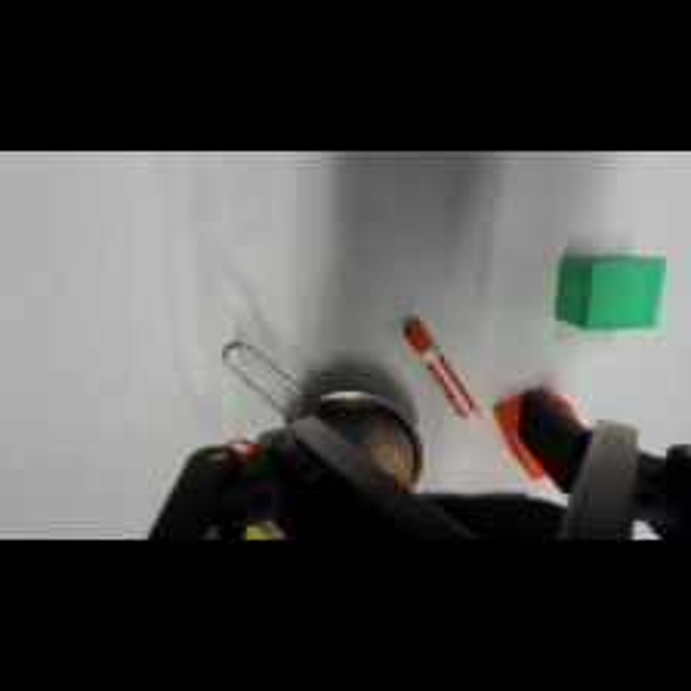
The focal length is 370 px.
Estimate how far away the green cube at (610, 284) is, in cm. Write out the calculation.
Physical size ≈ 5.7 cm
Opposite edges: (610, 257), (610, 328)
Size in pixels = 328 - 257 = 71 px
Depth = focal length · physical size / size in pixels = 370 · 5.7 / 71 = 29.7 cm
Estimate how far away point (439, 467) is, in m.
0.402
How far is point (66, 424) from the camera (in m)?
0.396
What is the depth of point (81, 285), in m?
0.357
